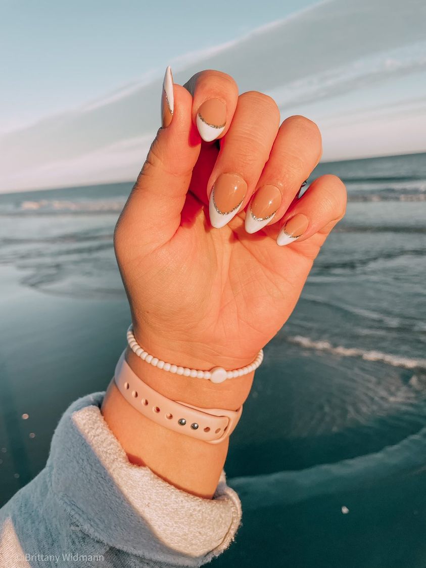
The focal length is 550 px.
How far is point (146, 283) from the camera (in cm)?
23.0
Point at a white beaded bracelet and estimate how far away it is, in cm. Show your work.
Pixel: (192, 372)
Edges: (132, 350), (254, 370)
Size in pixels = √((254 - 132)² + (370 - 350)²) = 124 px
Real size ≈ 5.6 cm
Distance = focal length · real size / size in pixels = 550 · 5.6 / 124 = 24.8 cm
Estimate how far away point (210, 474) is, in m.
0.248
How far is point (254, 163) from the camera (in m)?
0.196
